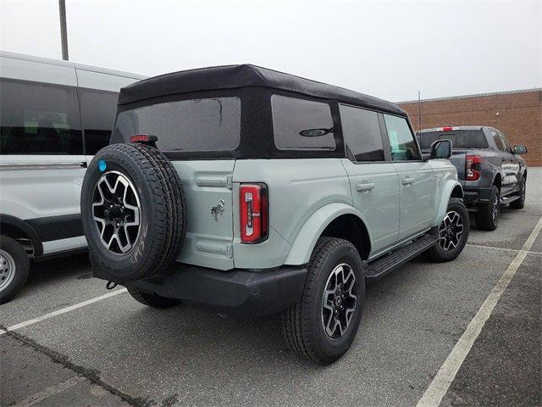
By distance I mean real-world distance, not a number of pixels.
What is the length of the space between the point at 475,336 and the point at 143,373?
2.47 m

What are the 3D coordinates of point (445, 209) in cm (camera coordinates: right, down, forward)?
(209, 7, 459)

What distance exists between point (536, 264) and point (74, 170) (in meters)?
5.73

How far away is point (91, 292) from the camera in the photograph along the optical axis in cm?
418

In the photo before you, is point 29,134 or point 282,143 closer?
point 282,143

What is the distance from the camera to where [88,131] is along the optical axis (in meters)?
4.70

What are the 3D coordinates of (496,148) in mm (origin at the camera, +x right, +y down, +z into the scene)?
(4196, -1016, 7156)

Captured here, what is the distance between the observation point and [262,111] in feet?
7.71

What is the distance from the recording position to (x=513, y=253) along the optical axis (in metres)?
5.37

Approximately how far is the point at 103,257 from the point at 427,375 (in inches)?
86.4

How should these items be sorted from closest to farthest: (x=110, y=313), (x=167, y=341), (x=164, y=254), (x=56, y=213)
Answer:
(x=164, y=254) < (x=167, y=341) < (x=110, y=313) < (x=56, y=213)

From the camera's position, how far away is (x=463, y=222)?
5.00m

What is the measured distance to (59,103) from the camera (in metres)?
4.46

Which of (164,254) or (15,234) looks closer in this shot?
(164,254)

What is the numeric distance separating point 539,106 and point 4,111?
28651 millimetres

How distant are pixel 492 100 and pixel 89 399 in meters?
29.1

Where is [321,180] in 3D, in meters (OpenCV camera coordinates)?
(0.34, -0.16, 2.61)

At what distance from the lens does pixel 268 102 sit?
2.39 metres

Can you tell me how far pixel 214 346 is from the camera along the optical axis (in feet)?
9.62

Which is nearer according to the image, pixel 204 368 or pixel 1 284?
pixel 204 368

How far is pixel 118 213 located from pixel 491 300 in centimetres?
343

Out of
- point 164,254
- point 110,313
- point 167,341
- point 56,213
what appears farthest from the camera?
point 56,213

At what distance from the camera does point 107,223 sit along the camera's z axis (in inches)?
96.1
